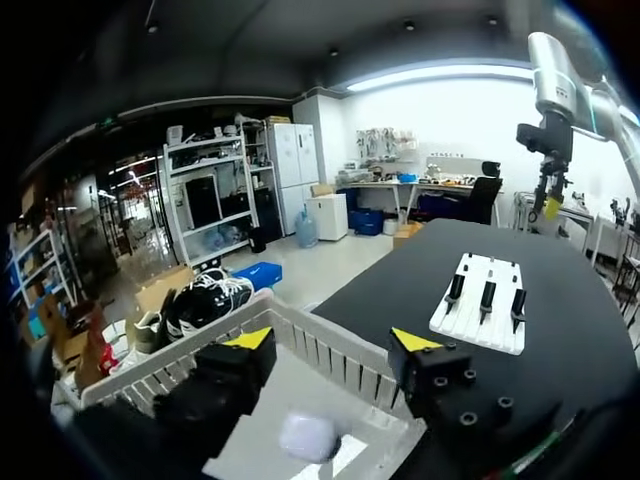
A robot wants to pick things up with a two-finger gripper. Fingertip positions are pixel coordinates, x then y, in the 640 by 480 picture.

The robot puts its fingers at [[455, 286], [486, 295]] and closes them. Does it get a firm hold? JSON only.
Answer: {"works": false, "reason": "finger_hits_object"}

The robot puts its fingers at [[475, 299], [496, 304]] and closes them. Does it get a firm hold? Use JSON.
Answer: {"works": true}

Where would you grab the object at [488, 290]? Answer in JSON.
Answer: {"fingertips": [[474, 302], [496, 307]]}

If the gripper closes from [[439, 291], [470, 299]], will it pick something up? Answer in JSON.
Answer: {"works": true}

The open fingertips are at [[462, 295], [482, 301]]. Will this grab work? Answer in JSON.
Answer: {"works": false, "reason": "misses"}

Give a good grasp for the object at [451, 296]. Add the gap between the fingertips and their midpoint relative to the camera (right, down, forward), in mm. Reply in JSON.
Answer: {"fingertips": [[444, 291], [464, 298]], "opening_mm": 39, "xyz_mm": [204, 73, 313]}

